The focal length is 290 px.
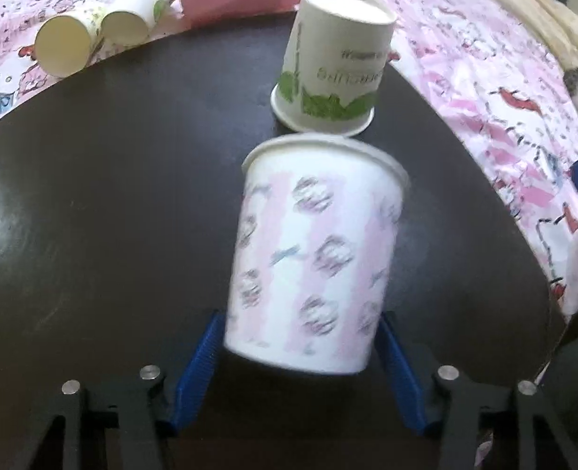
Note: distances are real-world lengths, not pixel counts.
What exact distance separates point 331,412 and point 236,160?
0.148 metres

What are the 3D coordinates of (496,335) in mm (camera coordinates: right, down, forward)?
(135, 65, 144)

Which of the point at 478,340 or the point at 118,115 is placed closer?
the point at 478,340

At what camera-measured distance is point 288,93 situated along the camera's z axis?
16.4cm

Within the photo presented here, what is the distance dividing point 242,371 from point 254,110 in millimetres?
160

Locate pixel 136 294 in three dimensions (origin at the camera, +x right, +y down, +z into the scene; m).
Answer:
(-0.079, 0.030, 0.132)

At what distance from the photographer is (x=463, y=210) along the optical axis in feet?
0.573

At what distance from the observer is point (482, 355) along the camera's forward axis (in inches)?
5.45

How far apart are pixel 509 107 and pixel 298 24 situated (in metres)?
0.232

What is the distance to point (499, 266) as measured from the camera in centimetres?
16.2

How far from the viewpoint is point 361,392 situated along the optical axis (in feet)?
0.417

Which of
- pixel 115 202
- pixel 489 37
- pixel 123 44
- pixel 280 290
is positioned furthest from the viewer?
pixel 489 37

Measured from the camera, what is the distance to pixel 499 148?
0.194 meters

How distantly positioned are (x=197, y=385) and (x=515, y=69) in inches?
17.45

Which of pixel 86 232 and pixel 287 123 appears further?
pixel 287 123

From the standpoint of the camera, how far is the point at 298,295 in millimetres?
80

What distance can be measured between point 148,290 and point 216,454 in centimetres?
9.0

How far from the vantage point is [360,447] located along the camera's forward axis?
0.115 metres

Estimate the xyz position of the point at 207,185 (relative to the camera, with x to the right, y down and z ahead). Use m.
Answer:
(-0.046, -0.028, 0.159)

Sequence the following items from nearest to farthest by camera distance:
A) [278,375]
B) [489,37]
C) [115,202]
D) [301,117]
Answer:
[278,375]
[115,202]
[301,117]
[489,37]

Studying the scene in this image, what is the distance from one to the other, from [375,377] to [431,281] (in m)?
0.065

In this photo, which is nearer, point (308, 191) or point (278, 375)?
point (308, 191)

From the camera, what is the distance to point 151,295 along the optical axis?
0.438ft
